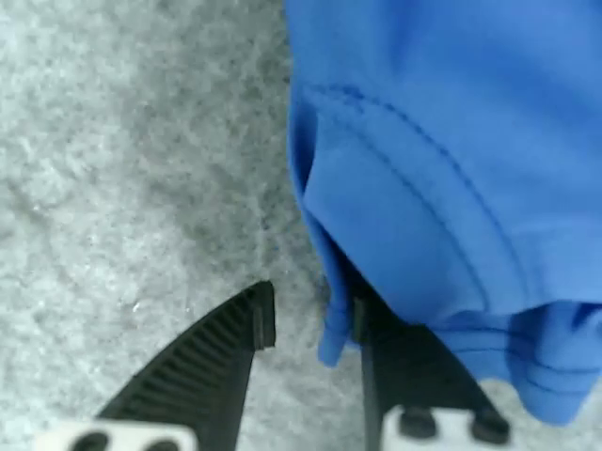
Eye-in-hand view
**Question:** What depth would a depth sensor at the camera report for pixel (126, 241) in cm? Just the number.
**Answer:** 14.2

**Question:** Is pixel (388, 365) in excess of 20 centimetres from the lens?
**Answer:** no

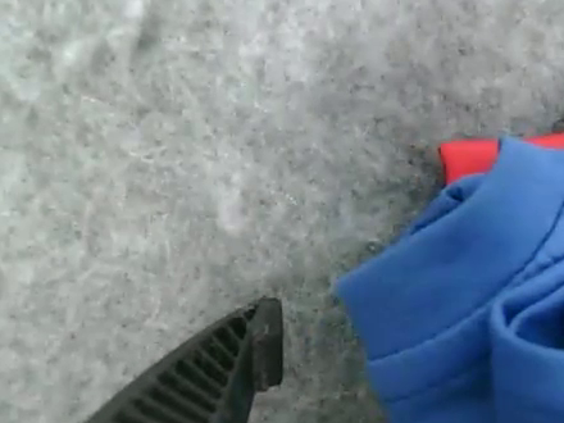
**Question:** What depth would a depth sensor at the camera report for pixel (12, 118) in cm? Just the number.
**Answer:** 12.0

**Question:** Is the red shirt at (476, 157) in excess of 9 centimetres from the lens?
**Answer:** yes

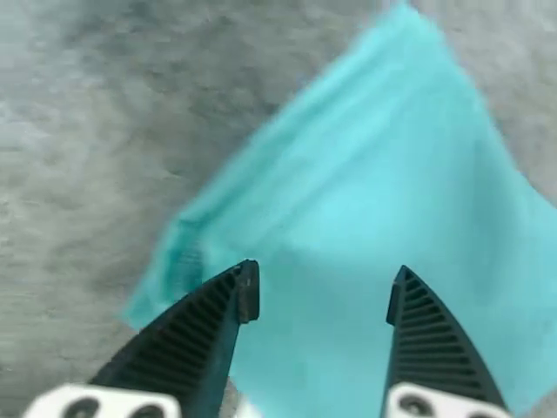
**Question:** What depth would a depth sensor at the camera report for pixel (375, 401) in cm? Just the number.
**Answer:** 17.7

**Question:** Is the folded teal cloth shirt at (365, 200) in excess of 8.9 centimetres from the lens?
**Answer:** yes

